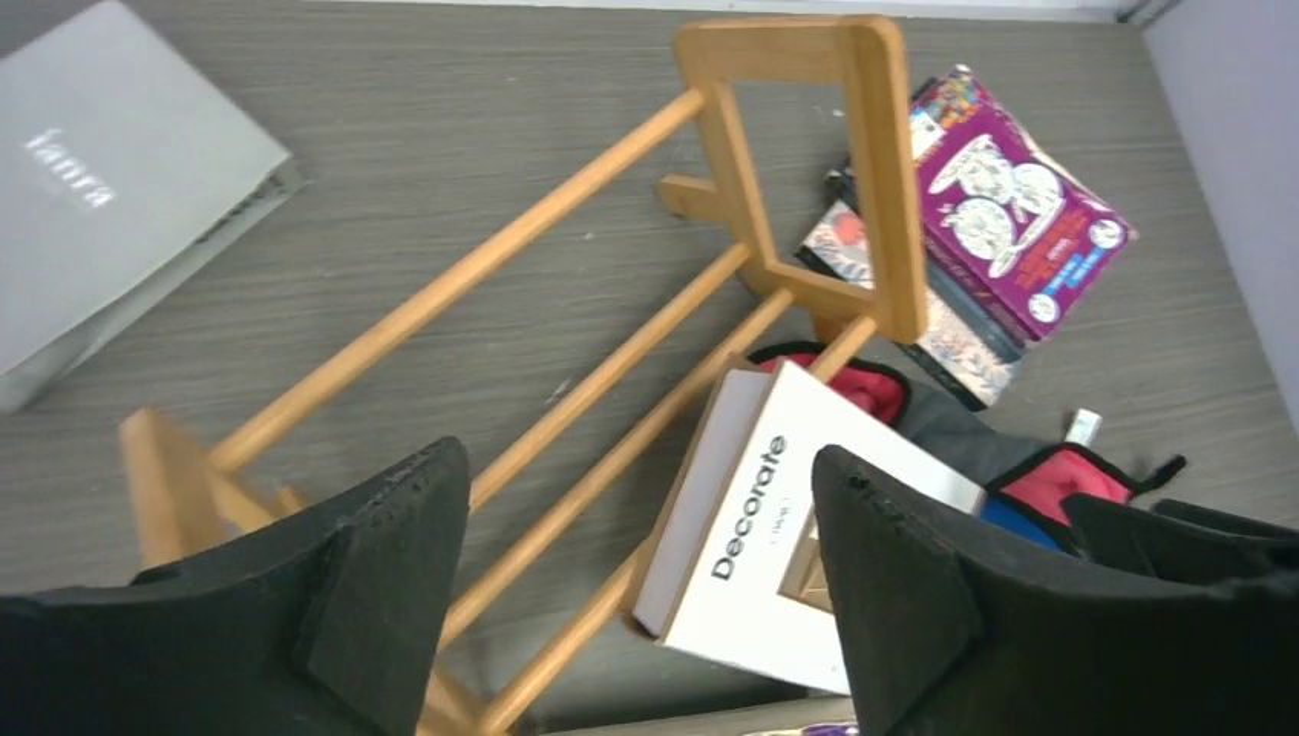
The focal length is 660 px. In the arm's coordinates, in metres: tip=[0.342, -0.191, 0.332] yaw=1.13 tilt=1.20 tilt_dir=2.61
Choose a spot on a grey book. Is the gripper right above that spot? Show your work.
Grey book: pixel (146, 172)
Where the gripper would land: (540, 536)
Gap right in the image ≈ -0.255 m
Gap up in the image ≈ 0.215 m
Image right, in the arm's axes = (cos(yaw), sin(yaw)) = (cos(1.13), sin(1.13)) = (0.427, 0.904)
Image up, in the arm's axes = (-sin(yaw), cos(yaw)) = (-0.904, 0.427)
Move = gap right × image right + gap up × image up = -0.255 × (0.427, 0.904) + 0.215 × (-0.904, 0.427) = (-0.303, -0.139) m
Target = tip + move = (0.342, -0.191) + (-0.303, -0.139) = (0.039, -0.330) m
Distance to move = √((-0.303)² + (-0.139)²) = 0.333 m
Lined up (within 0.02 m)? 0.333 ≥ 0.02, so no
